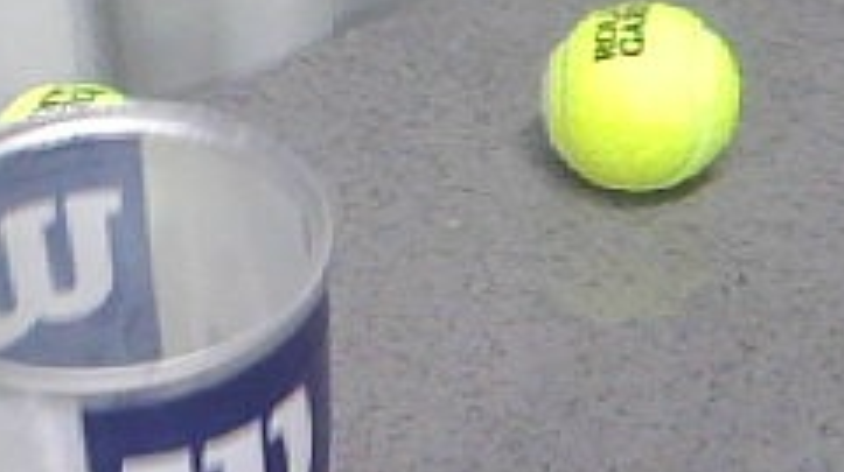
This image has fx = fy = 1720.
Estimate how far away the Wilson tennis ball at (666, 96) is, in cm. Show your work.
Real size ≈ 6.6 cm
Endpoints: (544, 96), (740, 96)
Apparent size = 740 - 544 = 196 px
Distance = focal length * real size / apparent size = 1720 * 6.6 / 196 = 57.9 cm
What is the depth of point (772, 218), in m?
0.602
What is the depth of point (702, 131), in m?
0.591
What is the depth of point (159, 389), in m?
0.264
